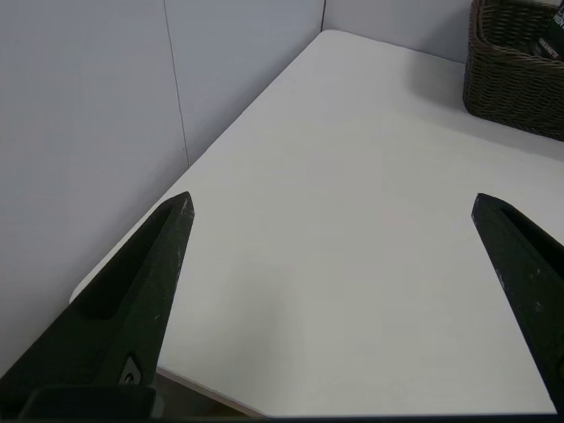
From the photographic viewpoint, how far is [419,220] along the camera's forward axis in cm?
35.0

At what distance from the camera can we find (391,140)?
43.7 centimetres

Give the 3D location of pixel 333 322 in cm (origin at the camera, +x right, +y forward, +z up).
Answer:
(3.8, 27.4, -8.1)

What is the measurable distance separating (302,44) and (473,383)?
0.541 meters

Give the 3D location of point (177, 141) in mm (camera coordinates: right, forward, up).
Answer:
(-101, 377, 68)

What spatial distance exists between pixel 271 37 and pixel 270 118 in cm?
12.5

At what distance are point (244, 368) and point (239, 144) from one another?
23.9 centimetres

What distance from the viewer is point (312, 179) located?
1.250 feet

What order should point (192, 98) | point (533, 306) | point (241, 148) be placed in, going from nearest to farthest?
1. point (533, 306)
2. point (192, 98)
3. point (241, 148)

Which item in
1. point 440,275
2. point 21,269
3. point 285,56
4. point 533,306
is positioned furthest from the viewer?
point 285,56

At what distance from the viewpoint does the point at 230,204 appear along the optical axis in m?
0.351

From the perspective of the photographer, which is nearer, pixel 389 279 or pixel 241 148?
pixel 389 279

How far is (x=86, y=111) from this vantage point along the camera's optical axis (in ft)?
0.847

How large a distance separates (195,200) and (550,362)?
306 mm

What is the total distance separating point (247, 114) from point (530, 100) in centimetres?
34.0

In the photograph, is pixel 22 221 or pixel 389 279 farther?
pixel 389 279

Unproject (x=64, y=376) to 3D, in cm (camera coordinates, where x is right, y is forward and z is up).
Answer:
(-3.5, 6.3, -2.7)

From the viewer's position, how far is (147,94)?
0.311 meters

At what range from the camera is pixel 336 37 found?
0.631 metres

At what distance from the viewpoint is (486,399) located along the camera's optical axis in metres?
0.241

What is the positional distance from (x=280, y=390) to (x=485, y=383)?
0.460 ft

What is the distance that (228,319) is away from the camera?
27.2 cm

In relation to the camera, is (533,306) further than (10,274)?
No
